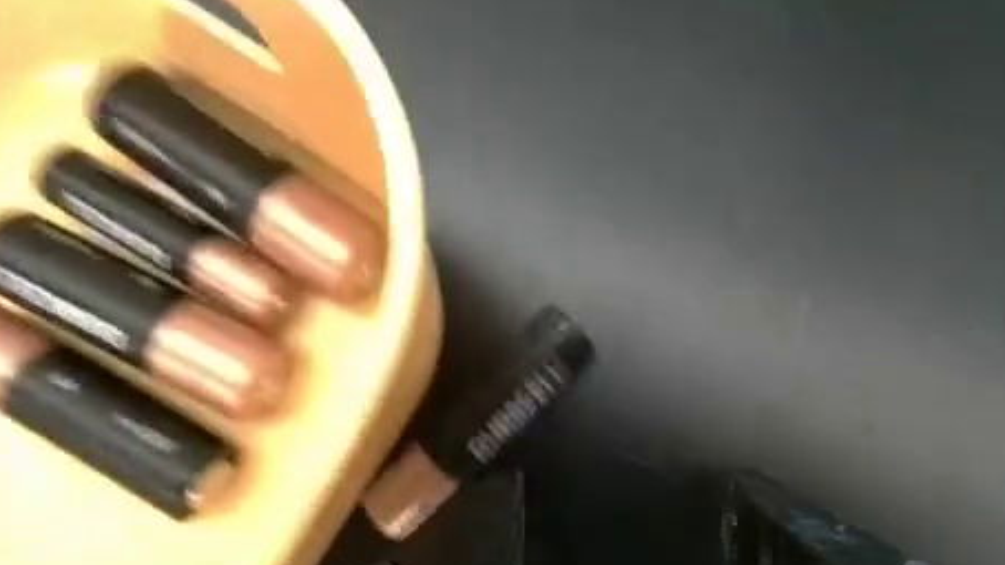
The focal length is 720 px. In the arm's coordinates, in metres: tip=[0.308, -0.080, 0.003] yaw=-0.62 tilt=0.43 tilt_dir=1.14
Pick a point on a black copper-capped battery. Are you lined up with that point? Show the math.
Black copper-capped battery: pixel (127, 315)
Where the gripper would land: (613, 492)
Error right in the image: about -0.071 m
Error up in the image: about 0.027 m
Image right, in the arm's axes = (cos(yaw), sin(yaw)) = (cos(-0.62), sin(-0.62)) = (0.814, -0.581)
Image up, in the arm's axes = (-sin(yaw), cos(yaw)) = (0.581, 0.814)
Move = error right * image right + error up * image up = -0.071 * (0.814, -0.581) + 0.027 * (0.581, 0.814) = (-0.042, 0.063) m
Target = tip + move = (0.308, -0.080) + (-0.042, 0.063) = (0.266, -0.017) m
Distance to move = sqrt((-0.042)^2 + 0.063^2) = 0.076 m
Lined up (within 0.02 m)? 0.076 >= 0.02, so no
